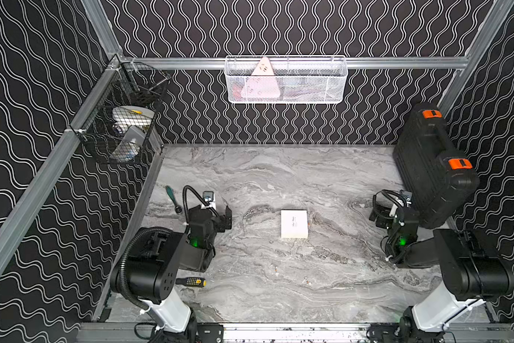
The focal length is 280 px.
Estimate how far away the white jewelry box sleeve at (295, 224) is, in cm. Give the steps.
True size ≈ 9.8 cm
Edge pixels: (295, 210), (295, 238)
Apparent size = 238 - 210 = 28 px
Depth = focal length × true size / apparent size = 280 × 9.8 / 28 = 98.0 cm
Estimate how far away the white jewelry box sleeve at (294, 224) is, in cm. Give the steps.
True size ≈ 9.3 cm
Edge pixels: (281, 224), (308, 224)
Apparent size = 308 - 281 = 27 px
Depth = focal length × true size / apparent size = 280 × 9.3 / 27 = 96.4 cm
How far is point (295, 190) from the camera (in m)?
1.082
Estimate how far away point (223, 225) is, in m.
0.885
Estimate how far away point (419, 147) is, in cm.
94.8
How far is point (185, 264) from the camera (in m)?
0.618
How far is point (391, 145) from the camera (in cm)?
126.1
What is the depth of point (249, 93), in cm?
91.4
